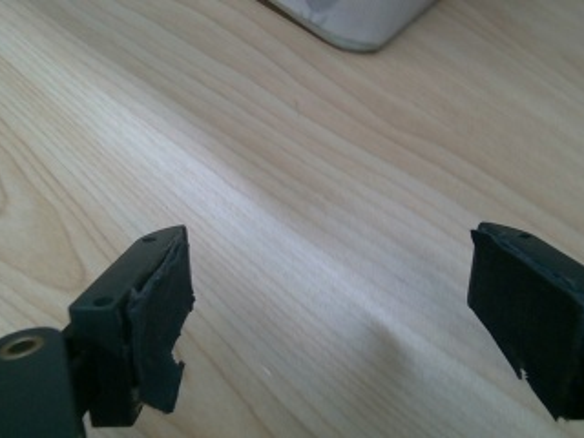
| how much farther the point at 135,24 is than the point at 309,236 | 3.7 cm |
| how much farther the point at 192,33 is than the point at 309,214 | 3.5 cm |
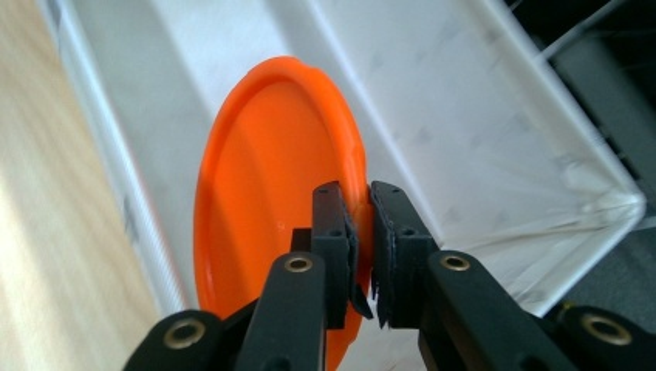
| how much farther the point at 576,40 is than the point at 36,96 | 99.9 cm |
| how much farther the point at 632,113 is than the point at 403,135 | 84.2 cm |
